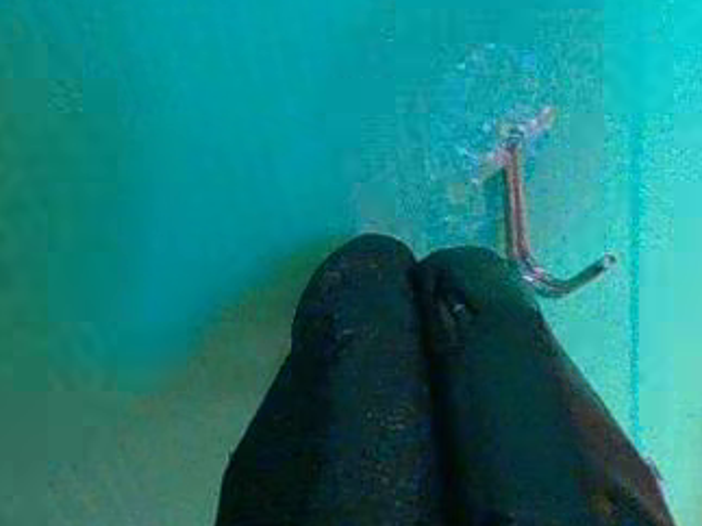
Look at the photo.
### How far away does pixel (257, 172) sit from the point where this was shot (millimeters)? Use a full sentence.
The camera sees pixel (257, 172) at a depth of 92 millimeters.

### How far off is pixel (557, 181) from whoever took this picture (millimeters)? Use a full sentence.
Pixel (557, 181) lies at roughly 131 millimeters from the camera.

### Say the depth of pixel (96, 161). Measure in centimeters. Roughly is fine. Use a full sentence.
From where the picture was taken, pixel (96, 161) is about 8 centimeters away.

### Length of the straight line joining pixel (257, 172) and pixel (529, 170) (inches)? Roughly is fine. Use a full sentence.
Going straight from pixel (257, 172) to pixel (529, 170) covers 2 inches.

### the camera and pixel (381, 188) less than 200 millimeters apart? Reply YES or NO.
YES

